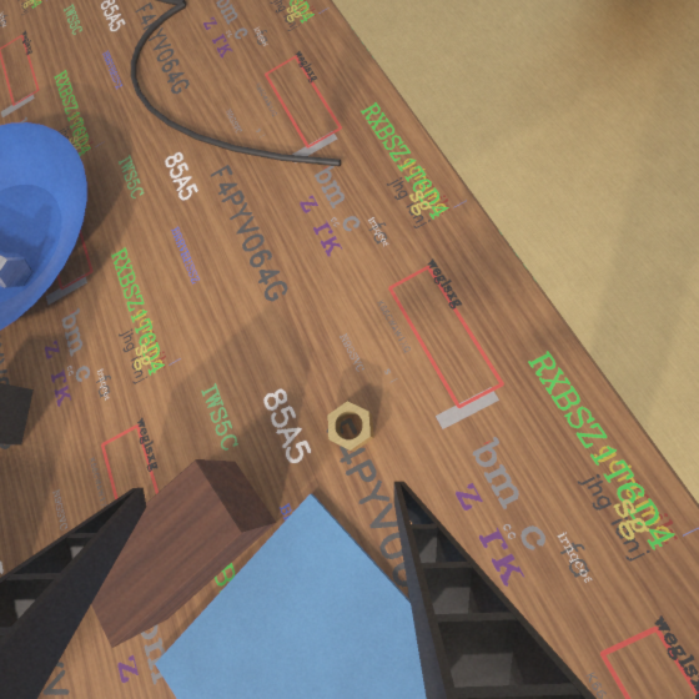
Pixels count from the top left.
<question>Is the arm lined up on the nut, give or take 1cm? Reply YES or NO.</question>
<answer>NO</answer>
<question>Is the arm lined up on the point at (386, 503), give or take 4cm? Reply YES or NO.</question>
<answer>NO</answer>
<question>Please give the three-axis offset from the jaws to the block near (180, 547).</question>
<answer>4.1cm left, 4.1cm down, 2.5cm forward</answer>
<question>In this picture, the point at (73, 678) is left of the gripper or right?</question>
<answer>Left</answer>
